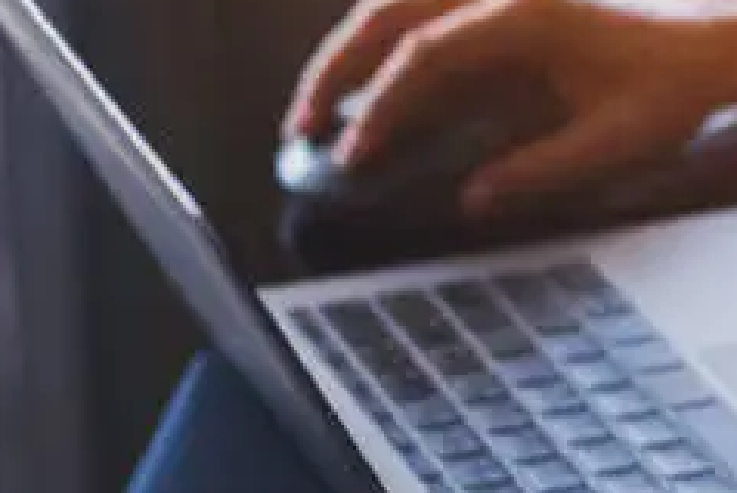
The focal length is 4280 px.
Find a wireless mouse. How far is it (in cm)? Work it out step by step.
Location: (422, 147)
Edge pixels: (283, 190), (562, 106)
Span in pixels = sqrt((562 - 283)**2 + (190 - 106)**2) = 291 px
True span ~ 10.3 cm
Distance = focal length * true span / span in pixels = 4280 * 10.3 / 291 = 151.5 cm
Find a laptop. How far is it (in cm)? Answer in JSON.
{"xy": [661, 475], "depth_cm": 134.2}
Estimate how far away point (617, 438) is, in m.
1.36
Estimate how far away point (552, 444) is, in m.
1.35
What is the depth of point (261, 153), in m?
1.53
